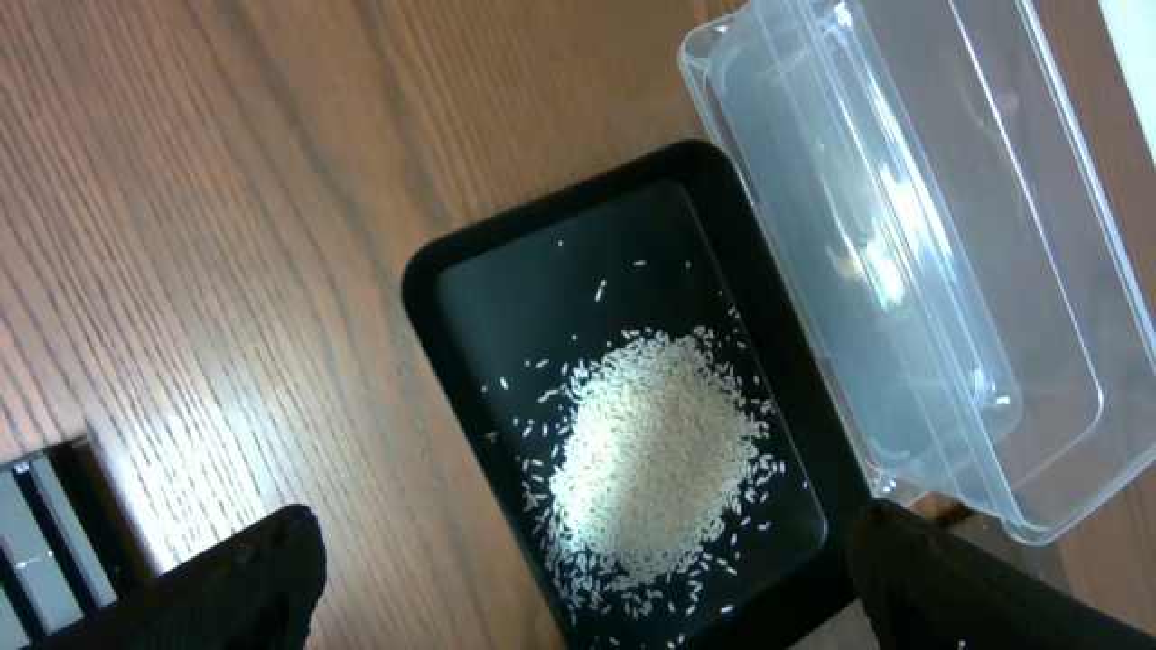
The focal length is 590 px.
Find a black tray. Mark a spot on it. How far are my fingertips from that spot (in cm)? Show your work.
Where the fingertips would meet: pixel (577, 534), depth: about 9.5 cm
Black tray: pixel (499, 286), depth: about 31.1 cm
Ahead = object depth - fingertip depth = 31.1 - 9.5 = 21.6 cm
Right of the fingertips: about -4.3 cm
Down from the fingertips: about -5.5 cm
Straight-line distance = sqrt(ahead^2 + right^2 + down^2) = sqrt(21.6^2 + (-4.3)^2 + (-5.5)^2) = 22.7 cm
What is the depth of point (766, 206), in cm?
34.7
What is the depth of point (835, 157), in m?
0.28
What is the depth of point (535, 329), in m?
0.32
